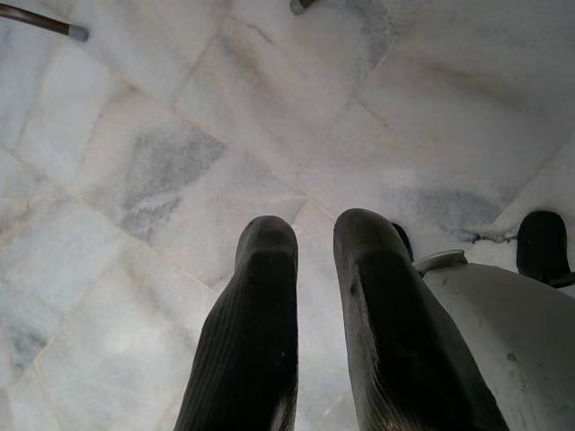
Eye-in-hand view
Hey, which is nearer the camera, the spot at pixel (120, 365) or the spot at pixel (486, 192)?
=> The spot at pixel (486, 192)
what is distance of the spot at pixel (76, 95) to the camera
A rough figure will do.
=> About 0.75 metres
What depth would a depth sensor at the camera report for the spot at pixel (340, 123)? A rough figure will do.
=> About 0.65 metres
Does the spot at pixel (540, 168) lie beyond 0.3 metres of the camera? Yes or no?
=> Yes
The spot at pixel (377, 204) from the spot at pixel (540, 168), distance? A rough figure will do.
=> About 0.26 metres
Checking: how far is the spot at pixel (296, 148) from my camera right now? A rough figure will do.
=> About 0.67 metres
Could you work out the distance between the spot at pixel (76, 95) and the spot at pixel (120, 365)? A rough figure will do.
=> About 0.56 metres
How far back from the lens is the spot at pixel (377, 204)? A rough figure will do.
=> About 0.65 metres
